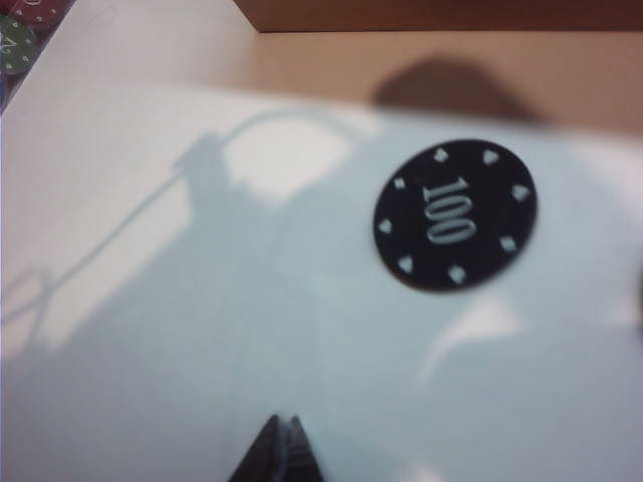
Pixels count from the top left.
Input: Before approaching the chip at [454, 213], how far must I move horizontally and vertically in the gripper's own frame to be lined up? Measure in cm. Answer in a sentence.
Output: It's 3.9 centimeters to the right and 3.0 centimeters up in the gripper's frame.
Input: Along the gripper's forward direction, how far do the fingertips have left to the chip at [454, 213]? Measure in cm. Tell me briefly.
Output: Roughly 3.5 centimeters.
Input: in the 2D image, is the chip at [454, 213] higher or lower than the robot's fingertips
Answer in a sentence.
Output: In the 2D image, the chip at [454, 213] appears higher than the robot's fingertips.
